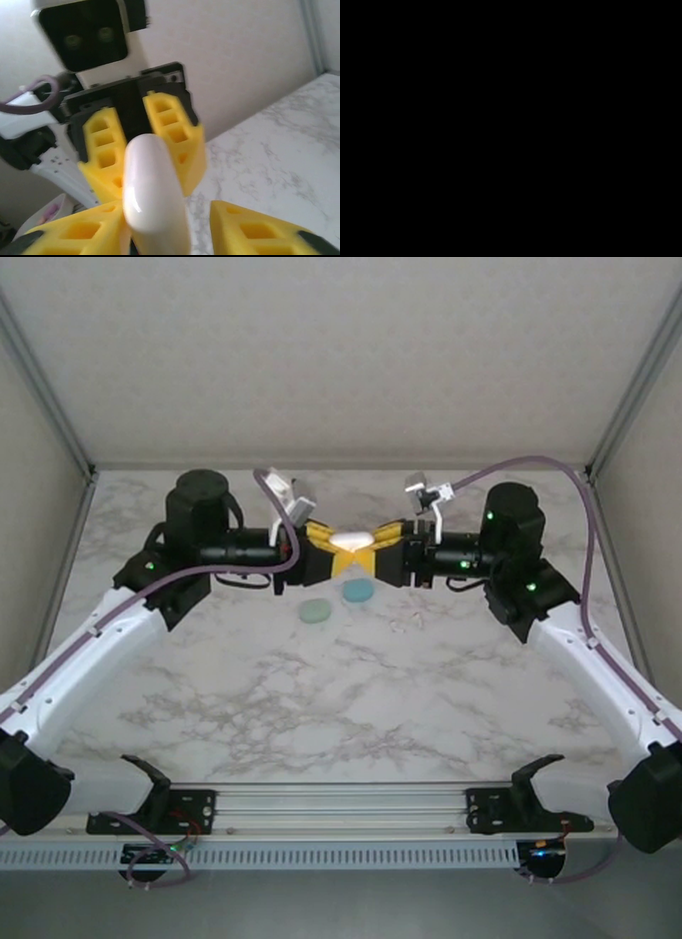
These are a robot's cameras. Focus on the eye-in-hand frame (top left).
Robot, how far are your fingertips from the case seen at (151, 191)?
Roughly 2.6 cm.
